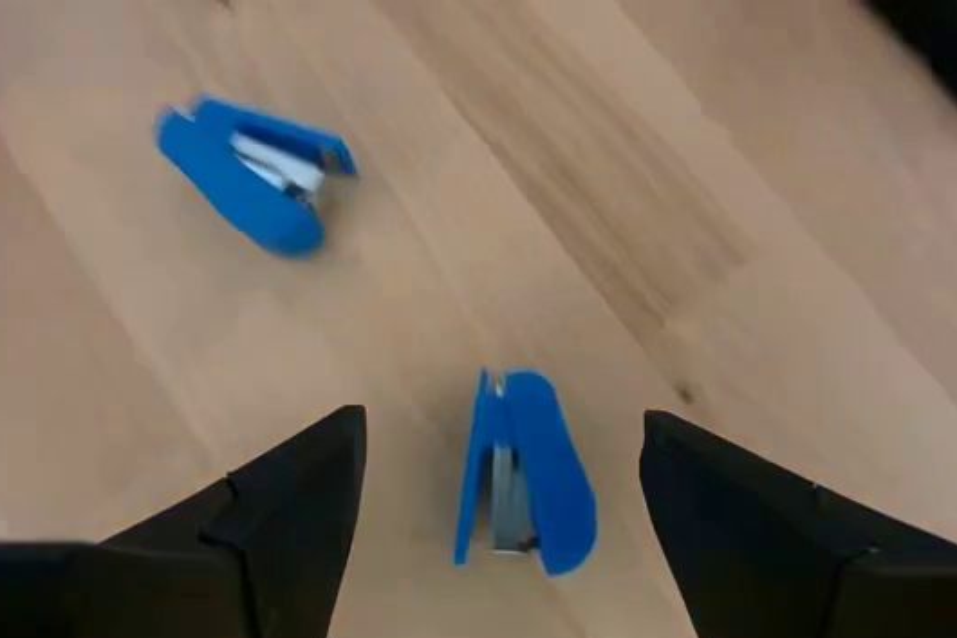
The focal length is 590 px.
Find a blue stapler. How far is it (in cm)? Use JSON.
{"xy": [253, 159], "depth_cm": 12.5}
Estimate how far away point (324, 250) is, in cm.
13.4
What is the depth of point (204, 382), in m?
0.133
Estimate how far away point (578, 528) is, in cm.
10.9
